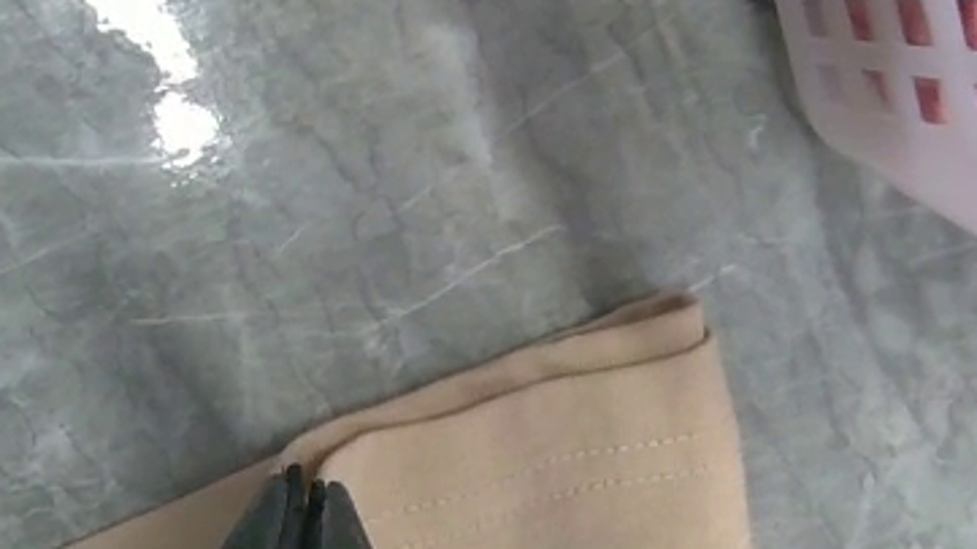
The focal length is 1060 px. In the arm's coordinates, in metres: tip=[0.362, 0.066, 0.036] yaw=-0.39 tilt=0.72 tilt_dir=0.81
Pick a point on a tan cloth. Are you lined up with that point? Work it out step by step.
Tan cloth: pixel (548, 493)
Spot straight below the gripper: (270, 453)
Gap right in the image: about 0.047 m
Gap up in the image: about -0.009 m
Image right, in the arm's axes = (cos(yaw), sin(yaw)) = (cos(-0.39), sin(-0.39)) = (0.925, -0.380)
Image up, in the arm's axes = (-sin(yaw), cos(yaw)) = (0.380, 0.925)
Move = gap right * image right + gap up * image up = 0.047 * (0.925, -0.380) + (-0.009) * (0.380, 0.925) = (0.040, -0.026) m
Target = tip + move = (0.362, 0.066) + (0.040, -0.026) = (0.402, 0.040) m
Length of the move = sqrt(0.040^2 + (-0.026)^2) = 0.048 m
Lined up (within 0.02 m)? 0.048 >= 0.02, so no
